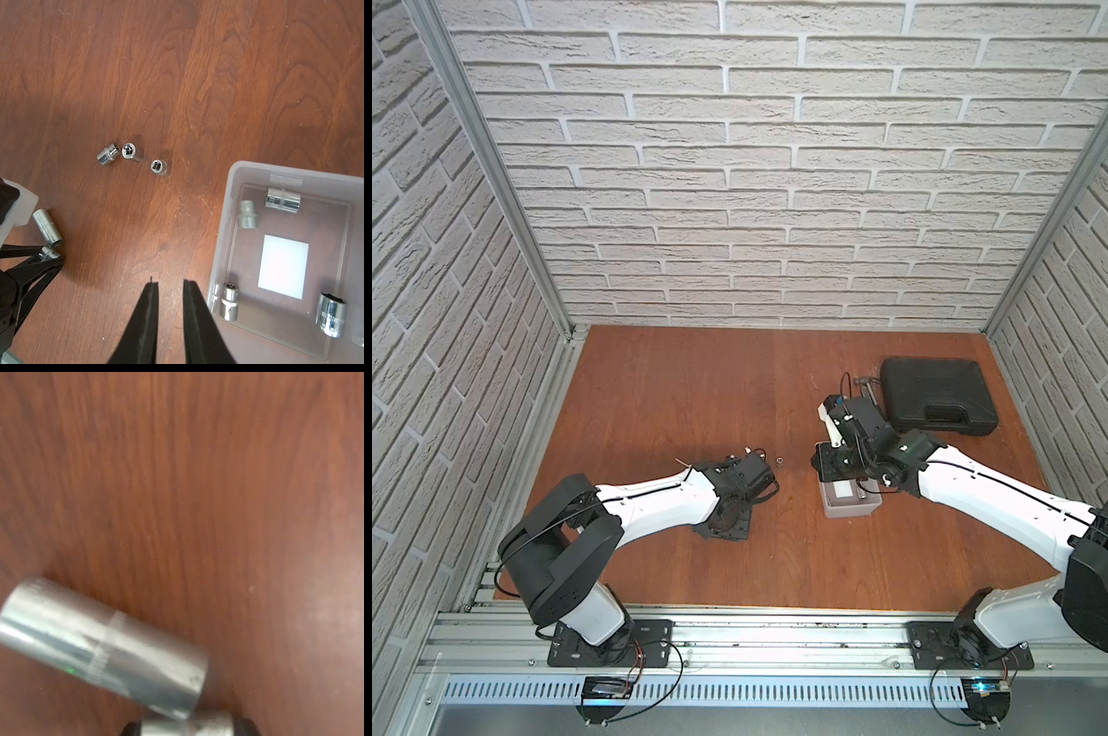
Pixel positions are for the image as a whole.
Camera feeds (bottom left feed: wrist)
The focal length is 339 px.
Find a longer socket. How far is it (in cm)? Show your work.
Pixel: (100, 648)
Edges: (4, 602), (201, 690)
Apparent size = √((201 − 4)² + (690 − 602)²) = 216 px
Actual size ≈ 4.9 cm
Distance from the camera = focal length × actual size ÷ apparent size = 339 × 4.9 ÷ 216 = 7.7 cm
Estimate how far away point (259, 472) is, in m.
0.079
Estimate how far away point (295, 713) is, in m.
0.096
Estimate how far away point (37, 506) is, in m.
0.084
